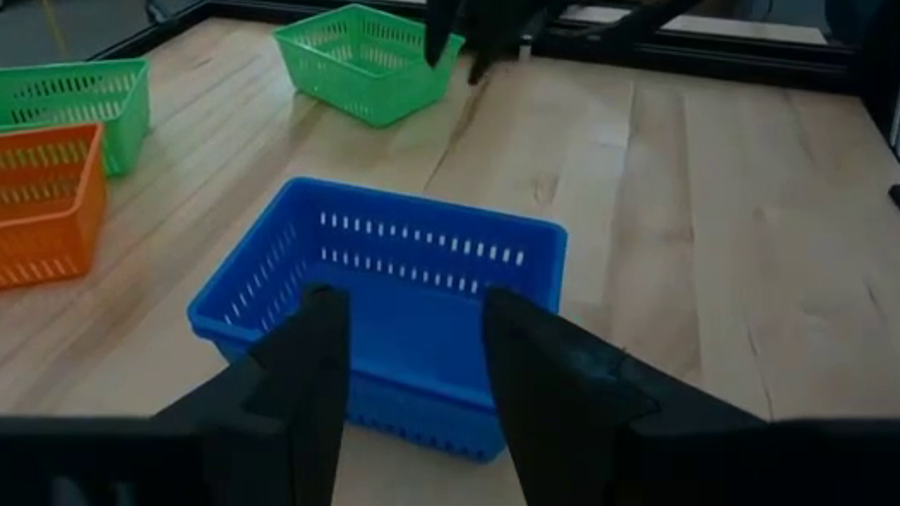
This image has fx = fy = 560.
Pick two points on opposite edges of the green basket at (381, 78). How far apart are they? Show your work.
True span: about 17.3 cm
Opposite edges: (274, 35), (444, 90)
Span in the image = sqrt((444 - 274)^2 + (90 - 35)^2) = 179 px
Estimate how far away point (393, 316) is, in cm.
32.2
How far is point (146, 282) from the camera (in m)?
0.355
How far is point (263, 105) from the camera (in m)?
0.549
